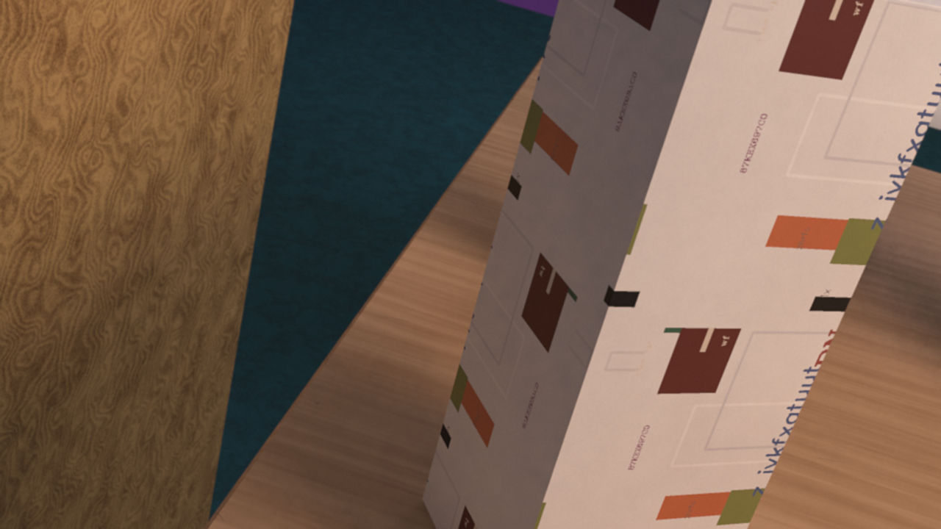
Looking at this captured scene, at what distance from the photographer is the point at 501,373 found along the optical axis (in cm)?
31.2

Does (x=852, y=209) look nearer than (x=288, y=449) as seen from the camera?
Yes

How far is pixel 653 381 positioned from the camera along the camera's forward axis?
27.8 cm

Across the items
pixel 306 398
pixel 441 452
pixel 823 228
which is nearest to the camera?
pixel 823 228

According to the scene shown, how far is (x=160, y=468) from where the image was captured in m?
1.002

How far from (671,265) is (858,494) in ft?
0.721

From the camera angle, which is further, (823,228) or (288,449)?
(288,449)

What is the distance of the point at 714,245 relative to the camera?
26.2 centimetres

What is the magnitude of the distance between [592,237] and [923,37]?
0.090m

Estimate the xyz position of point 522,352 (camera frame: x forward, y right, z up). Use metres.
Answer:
(0.300, 0.014, -0.024)

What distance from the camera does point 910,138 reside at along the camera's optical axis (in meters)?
0.267

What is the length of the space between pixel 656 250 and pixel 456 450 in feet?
0.372

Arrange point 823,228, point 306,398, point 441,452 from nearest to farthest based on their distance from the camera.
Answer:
point 823,228 < point 441,452 < point 306,398

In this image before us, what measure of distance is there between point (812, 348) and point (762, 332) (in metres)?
0.020

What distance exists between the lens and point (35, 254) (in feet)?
2.131

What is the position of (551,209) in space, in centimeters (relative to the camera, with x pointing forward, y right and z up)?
(28.8, 2.2, 1.5)

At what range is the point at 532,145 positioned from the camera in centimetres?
29.9

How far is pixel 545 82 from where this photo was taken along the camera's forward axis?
0.294m

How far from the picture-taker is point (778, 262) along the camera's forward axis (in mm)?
273

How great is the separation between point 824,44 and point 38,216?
1.703ft

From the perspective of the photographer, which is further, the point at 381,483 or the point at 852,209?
the point at 381,483

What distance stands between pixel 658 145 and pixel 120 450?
745 mm

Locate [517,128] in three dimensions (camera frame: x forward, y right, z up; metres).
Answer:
(0.732, 0.032, 0.092)
